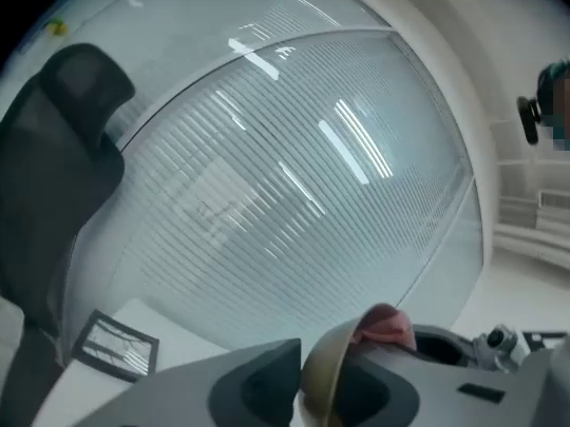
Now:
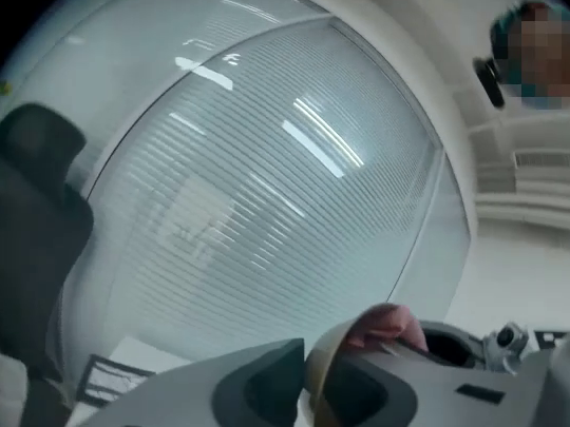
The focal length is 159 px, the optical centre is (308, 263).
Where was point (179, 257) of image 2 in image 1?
[196, 231]
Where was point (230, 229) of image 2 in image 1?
[250, 212]
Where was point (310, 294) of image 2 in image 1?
[318, 292]
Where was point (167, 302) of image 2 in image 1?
[174, 273]
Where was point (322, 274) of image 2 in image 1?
[333, 274]
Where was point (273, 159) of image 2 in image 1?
[306, 153]
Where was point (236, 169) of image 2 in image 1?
[268, 155]
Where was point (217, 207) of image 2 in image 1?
[243, 189]
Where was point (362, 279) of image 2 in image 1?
[371, 287]
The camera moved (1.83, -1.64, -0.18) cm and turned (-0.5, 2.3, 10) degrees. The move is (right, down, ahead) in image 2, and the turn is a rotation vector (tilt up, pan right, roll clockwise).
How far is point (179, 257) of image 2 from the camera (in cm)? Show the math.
Same point in image 1: (196, 231)
Lens distortion: too large to triangulate
Depth ≈ 32.7 cm
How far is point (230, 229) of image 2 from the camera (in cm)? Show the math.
Same point in image 1: (250, 212)
Lens distortion: small
Without the rotation = (250, 212) rotated by (0.5, -2.3, -10) degrees = (234, 221)
Shift in y = 221 - 229 = -8 px, too small to triangulate
Depth ≈ 36.9 cm
